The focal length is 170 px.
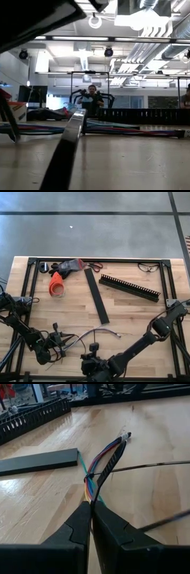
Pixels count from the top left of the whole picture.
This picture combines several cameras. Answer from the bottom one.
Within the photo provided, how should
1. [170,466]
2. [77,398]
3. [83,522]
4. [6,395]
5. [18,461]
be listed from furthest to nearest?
[6,395] → [77,398] → [18,461] → [170,466] → [83,522]

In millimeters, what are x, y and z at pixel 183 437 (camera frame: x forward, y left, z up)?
(319, -153, 72)

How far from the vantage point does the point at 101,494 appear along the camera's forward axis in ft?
0.71

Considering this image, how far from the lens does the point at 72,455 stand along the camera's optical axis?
0.966 feet

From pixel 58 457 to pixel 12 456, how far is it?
124mm

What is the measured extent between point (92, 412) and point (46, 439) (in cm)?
21.2

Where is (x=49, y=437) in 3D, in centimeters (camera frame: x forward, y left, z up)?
(41.0, 11.1, 10.2)

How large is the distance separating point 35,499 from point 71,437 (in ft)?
0.69

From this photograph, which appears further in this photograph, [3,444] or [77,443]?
[3,444]

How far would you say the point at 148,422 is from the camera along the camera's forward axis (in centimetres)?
40.3

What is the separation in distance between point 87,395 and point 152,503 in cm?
54.3

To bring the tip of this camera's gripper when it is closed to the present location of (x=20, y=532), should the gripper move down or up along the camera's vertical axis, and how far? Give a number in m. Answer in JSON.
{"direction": "down", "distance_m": 0.038}

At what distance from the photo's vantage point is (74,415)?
53.6cm

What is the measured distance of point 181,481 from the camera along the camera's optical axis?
0.727 ft

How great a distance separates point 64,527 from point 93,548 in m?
0.10

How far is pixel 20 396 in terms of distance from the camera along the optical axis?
4.18 meters

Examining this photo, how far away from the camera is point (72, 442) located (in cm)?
36.3

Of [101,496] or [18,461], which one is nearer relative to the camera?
[101,496]

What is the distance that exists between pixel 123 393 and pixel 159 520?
0.52 metres

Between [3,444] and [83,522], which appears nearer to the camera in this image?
[83,522]

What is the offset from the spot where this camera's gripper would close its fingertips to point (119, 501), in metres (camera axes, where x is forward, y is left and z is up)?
(0.094, -0.031, -0.007)

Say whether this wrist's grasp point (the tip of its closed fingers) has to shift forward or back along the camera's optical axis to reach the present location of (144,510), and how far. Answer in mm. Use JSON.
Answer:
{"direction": "forward", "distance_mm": 79}

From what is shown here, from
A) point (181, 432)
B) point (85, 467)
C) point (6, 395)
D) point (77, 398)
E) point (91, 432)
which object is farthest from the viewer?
point (6, 395)

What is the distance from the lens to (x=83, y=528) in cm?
6.9

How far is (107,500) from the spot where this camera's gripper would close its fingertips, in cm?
10.0

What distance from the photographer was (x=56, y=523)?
18.4 cm

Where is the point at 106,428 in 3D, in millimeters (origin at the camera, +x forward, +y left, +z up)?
(405, -25, 117)
